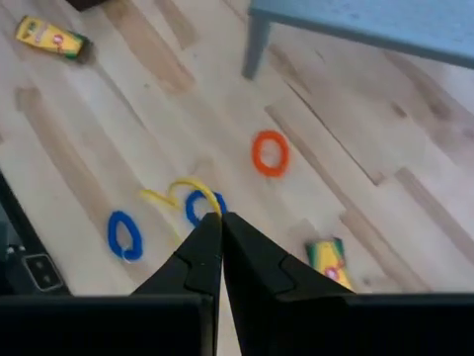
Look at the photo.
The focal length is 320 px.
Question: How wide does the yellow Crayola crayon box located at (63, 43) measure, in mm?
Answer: 34 millimetres.

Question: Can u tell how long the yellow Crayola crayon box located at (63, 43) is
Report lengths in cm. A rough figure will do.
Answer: 10 centimetres.

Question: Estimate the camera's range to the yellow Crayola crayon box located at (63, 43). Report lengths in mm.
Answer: 426 millimetres.

